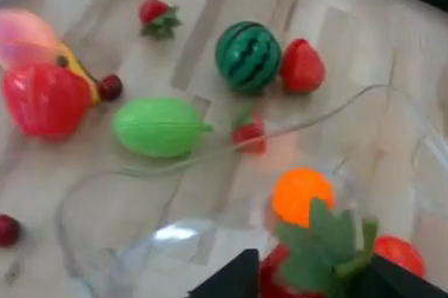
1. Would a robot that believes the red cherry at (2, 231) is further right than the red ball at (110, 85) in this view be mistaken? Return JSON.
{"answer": "yes"}
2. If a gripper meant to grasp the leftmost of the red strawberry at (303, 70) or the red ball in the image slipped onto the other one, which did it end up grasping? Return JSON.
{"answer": "the red strawberry"}
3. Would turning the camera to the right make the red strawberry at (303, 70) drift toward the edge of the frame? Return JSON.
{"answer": "no"}
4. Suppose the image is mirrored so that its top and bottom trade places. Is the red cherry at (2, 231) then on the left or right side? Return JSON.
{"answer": "left"}
